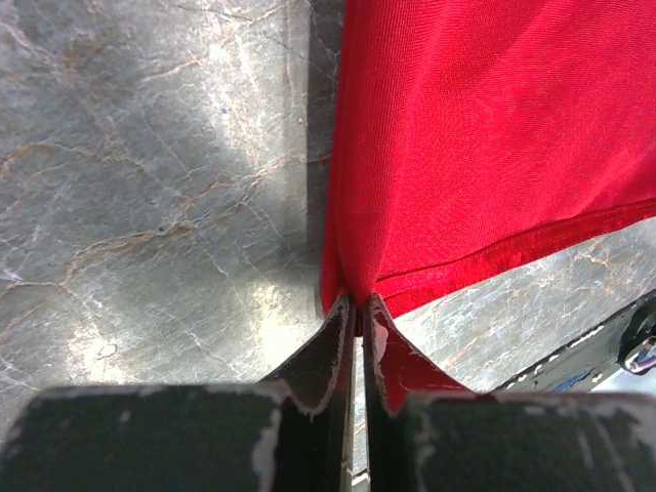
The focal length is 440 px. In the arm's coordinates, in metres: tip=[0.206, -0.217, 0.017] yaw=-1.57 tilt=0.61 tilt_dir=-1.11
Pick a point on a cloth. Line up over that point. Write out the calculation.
Cloth: at (525, 107)
Spot straight below the gripper: (343, 285)
Offset right in the image ≈ 0.075 m
Offset up in the image ≈ 0.050 m
Image right, in the arm's axes = (cos(yaw), sin(yaw)) = (cos(-1.57), sin(-1.57)) = (0.001, -1.000)
Image up, in the arm's axes = (-sin(yaw), cos(yaw)) = (1.000, 0.001)
Move = offset right · image right + offset up · image up = 0.075 · (0.001, -1.000) + 0.050 · (1.000, 0.001) = (0.050, -0.075) m
Target = tip + move = (0.206, -0.217) + (0.050, -0.075) = (0.256, -0.292) m
Distance to move = √(0.050² + (-0.075)²) = 0.090 m
Lined up already (within 0.02 m)? 0.090 ≥ 0.02, so no
